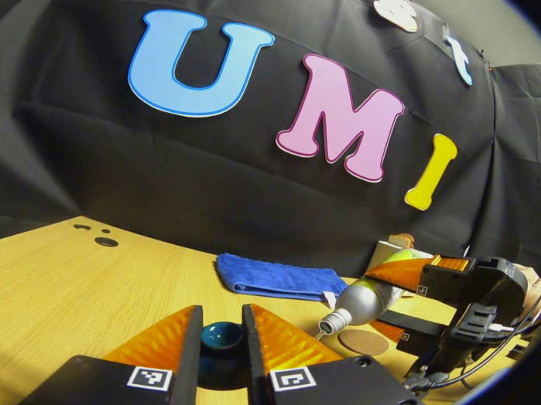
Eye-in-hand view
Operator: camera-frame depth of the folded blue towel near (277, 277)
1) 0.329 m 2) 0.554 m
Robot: 2)
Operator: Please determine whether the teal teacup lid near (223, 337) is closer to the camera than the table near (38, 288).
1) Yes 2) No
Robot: 1)
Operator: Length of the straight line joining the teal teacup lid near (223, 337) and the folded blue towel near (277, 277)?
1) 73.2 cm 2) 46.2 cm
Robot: 2)
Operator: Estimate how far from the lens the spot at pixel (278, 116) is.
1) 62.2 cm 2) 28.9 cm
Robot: 1)
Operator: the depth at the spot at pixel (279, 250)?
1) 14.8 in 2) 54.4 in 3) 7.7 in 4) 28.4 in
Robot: 4)
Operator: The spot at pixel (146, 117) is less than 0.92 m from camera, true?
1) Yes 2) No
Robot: 1)
